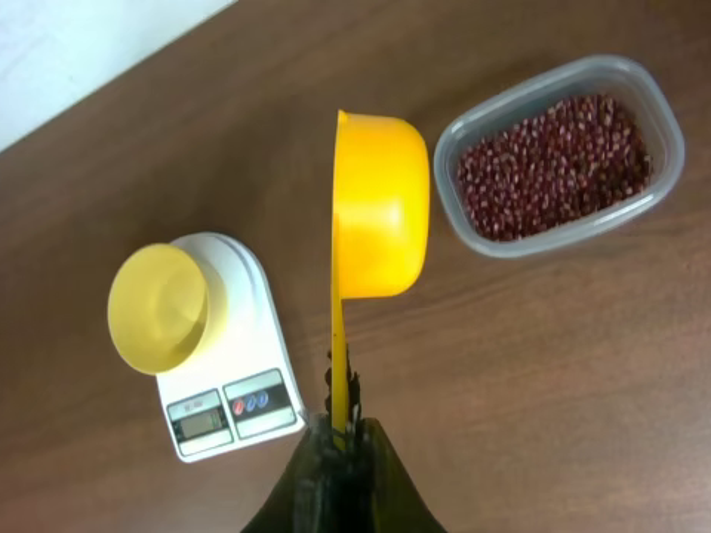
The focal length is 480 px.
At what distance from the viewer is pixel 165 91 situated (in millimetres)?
587

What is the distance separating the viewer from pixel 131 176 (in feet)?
1.932

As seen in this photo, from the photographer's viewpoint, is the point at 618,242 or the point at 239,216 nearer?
the point at 618,242

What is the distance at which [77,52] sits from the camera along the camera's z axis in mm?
563

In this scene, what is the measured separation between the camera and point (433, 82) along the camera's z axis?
46.2cm

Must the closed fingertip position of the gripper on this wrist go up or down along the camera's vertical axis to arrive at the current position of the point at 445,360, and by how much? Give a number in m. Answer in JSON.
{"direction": "down", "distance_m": 0.048}

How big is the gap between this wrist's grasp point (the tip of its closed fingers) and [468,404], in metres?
0.344

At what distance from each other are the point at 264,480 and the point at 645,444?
33.8 cm

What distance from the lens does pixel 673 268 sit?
1.220ft

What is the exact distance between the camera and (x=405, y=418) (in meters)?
0.432

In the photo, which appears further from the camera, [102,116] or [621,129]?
[102,116]

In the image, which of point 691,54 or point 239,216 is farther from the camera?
point 239,216

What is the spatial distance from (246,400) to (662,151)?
0.406 meters

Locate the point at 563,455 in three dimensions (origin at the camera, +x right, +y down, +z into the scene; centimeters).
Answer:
(16.7, 15.1, 38.3)

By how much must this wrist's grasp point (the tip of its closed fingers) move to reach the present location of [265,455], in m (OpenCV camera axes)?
(-0.088, 0.153, 0.381)

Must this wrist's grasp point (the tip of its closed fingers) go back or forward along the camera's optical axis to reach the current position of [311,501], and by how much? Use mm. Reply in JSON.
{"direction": "back", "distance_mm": 33}

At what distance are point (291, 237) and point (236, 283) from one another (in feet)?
0.242

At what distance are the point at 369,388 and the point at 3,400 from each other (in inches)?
20.02

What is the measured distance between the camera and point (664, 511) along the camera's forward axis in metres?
0.355

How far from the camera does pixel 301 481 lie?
66 millimetres

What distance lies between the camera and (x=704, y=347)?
1.177 ft

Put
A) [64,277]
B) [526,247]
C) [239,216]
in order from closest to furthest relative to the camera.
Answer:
[526,247], [239,216], [64,277]

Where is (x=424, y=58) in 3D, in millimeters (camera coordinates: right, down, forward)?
(67, -204, 469)

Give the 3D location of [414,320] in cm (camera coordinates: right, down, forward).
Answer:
(5.3, 4.9, 44.0)

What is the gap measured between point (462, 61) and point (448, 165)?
0.143m

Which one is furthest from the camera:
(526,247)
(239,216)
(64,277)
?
(64,277)

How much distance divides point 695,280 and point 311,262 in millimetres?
326
